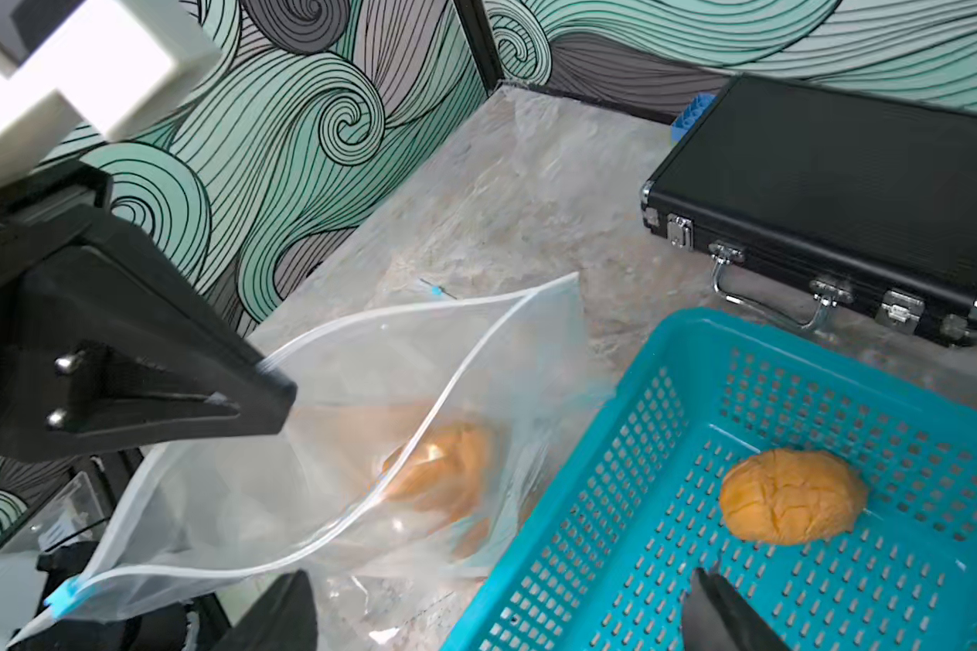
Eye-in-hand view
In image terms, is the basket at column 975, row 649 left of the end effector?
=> no
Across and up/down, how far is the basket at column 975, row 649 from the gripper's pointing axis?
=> right by 28.2 centimetres and down by 22.2 centimetres
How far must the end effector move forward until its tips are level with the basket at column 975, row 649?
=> about 13.3 centimetres
